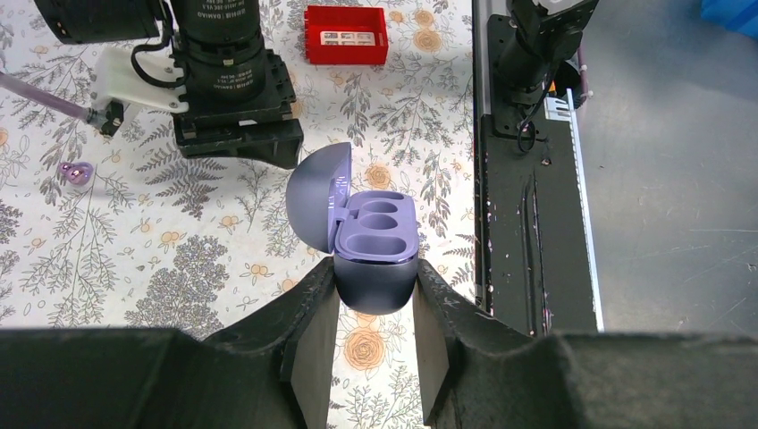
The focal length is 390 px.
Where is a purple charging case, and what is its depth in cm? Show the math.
Location: (358, 227)
Edge pixels: (311, 155), (410, 296)
Span in the image = sqrt((410 - 311)^2 + (296 - 155)^2) = 172 px
Actual span ≈ 5.6 cm
Depth = focal length * actual span / span in the image = 390 * 5.6 / 172 = 12.7 cm
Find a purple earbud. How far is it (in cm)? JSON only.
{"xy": [77, 172], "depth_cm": 38.5}
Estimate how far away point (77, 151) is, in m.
0.404
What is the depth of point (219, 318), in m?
0.368
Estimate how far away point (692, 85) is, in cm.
56.1
